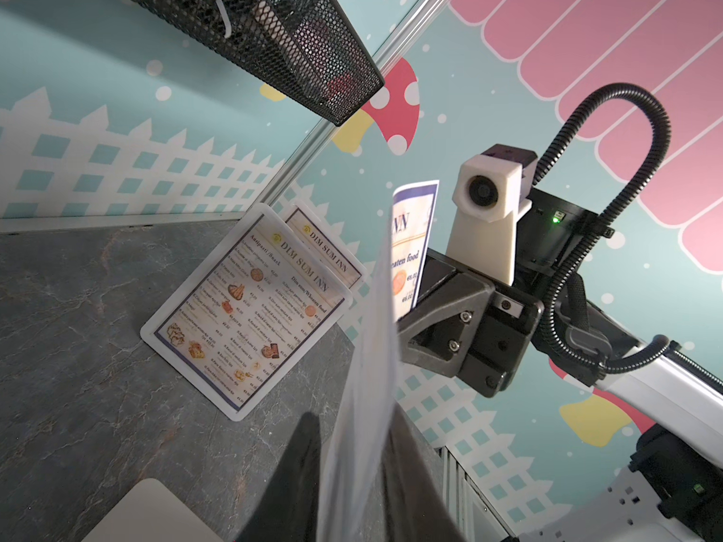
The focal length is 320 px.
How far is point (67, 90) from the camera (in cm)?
33.9
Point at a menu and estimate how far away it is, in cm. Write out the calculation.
Position in the image: (264, 299)
Edge pixels: (200, 266), (297, 359)
Size in the image = sqrt((297 - 200)**2 + (359 - 266)**2) = 134 px
True size ~ 16.4 cm
Depth = focal length * true size / size in the image = 320 * 16.4 / 134 = 39.2 cm
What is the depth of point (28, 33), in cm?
28.5
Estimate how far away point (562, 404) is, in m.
0.684
